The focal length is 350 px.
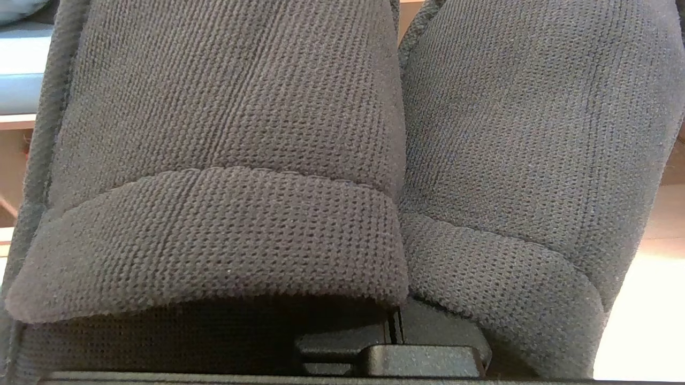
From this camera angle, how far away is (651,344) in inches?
29.27

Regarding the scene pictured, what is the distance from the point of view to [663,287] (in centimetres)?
83.2

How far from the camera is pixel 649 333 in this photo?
759mm

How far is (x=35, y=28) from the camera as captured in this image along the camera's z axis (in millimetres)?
731

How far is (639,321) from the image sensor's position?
77.8 centimetres

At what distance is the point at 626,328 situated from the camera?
0.768 meters

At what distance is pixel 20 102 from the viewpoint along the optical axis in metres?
0.648
